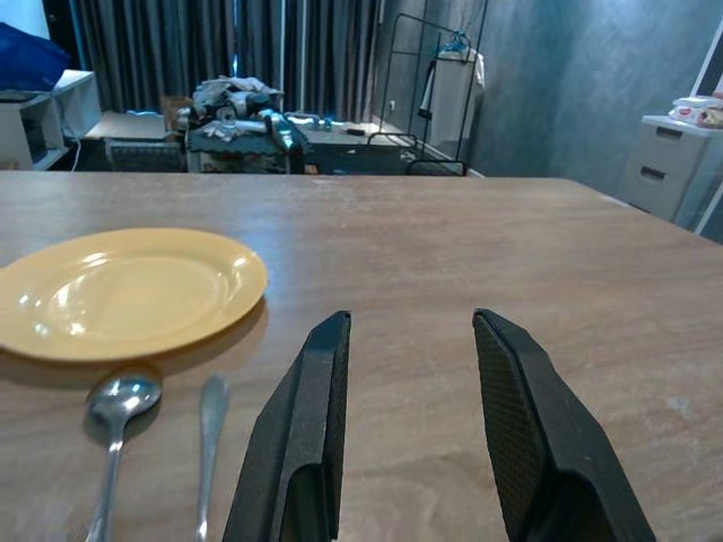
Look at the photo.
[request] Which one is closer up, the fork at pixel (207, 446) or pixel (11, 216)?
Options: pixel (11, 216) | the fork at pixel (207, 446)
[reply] the fork at pixel (207, 446)
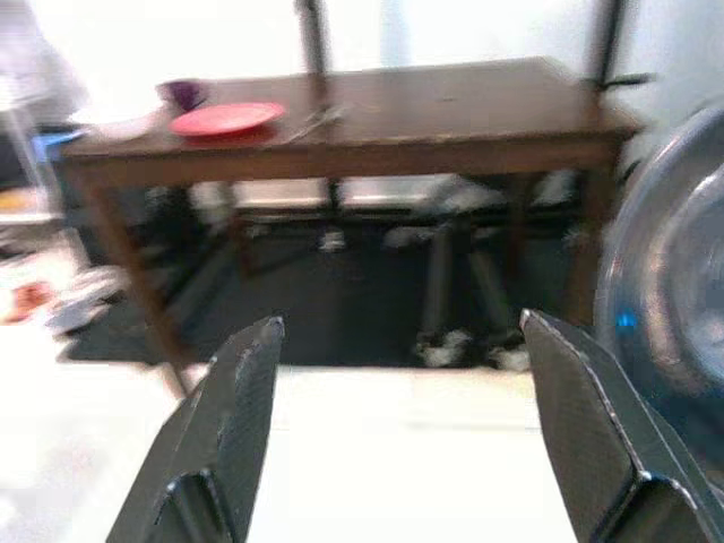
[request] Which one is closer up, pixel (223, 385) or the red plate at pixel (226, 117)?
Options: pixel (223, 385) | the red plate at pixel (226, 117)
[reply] pixel (223, 385)
